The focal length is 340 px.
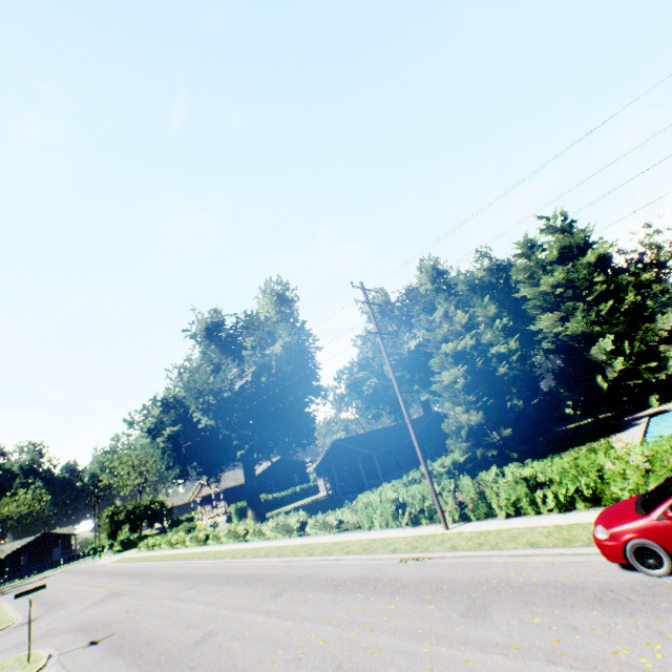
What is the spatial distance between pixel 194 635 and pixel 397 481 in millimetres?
12337

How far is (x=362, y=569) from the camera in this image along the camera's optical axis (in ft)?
40.9

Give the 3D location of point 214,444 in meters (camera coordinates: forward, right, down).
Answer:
(31.12, -11.23, 10.07)

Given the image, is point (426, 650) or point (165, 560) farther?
point (165, 560)

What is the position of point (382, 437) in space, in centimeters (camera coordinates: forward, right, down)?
(3600, 501, 1086)

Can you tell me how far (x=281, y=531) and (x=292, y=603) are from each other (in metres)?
12.4

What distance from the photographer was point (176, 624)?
41.1ft

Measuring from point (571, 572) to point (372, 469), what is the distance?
36.6 metres

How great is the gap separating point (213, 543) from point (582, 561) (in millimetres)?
30094

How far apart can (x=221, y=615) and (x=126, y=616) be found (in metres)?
7.26

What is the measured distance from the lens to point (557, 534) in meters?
10.1

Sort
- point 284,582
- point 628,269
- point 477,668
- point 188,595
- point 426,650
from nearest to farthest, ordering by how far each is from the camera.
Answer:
1. point 477,668
2. point 426,650
3. point 284,582
4. point 188,595
5. point 628,269

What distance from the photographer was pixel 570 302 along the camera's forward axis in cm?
3862

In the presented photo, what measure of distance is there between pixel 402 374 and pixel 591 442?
86.2ft

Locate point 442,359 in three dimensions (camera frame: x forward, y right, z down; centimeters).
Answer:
(2697, 855, 190)

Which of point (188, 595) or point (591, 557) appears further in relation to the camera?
point (188, 595)

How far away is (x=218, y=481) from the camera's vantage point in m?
38.5

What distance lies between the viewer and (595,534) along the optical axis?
7.90 meters

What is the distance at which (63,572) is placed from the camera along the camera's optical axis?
153ft

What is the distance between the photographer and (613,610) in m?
6.27

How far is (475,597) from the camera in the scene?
26.8 ft

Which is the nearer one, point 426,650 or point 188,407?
point 426,650

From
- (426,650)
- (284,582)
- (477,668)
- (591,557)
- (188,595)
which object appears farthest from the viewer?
(188,595)
